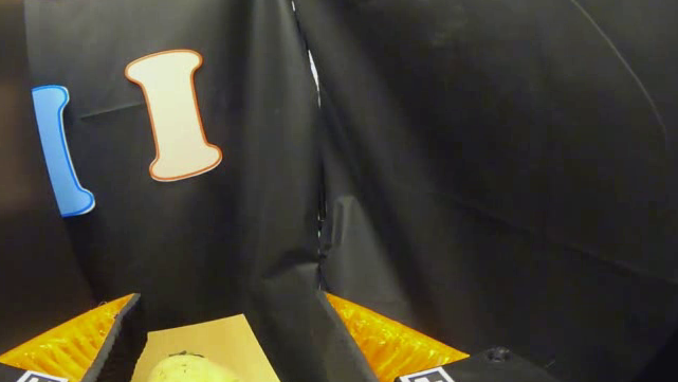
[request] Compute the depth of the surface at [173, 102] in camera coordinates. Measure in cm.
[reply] Approximately 63.6cm.
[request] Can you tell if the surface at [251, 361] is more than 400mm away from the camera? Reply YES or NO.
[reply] YES
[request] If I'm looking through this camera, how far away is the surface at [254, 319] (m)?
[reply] About 0.890m.
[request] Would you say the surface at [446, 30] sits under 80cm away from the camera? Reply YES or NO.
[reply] YES
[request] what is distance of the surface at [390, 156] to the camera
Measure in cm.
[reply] Around 63.5cm.
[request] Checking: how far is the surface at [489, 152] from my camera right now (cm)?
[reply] Estimated at 45.4cm.
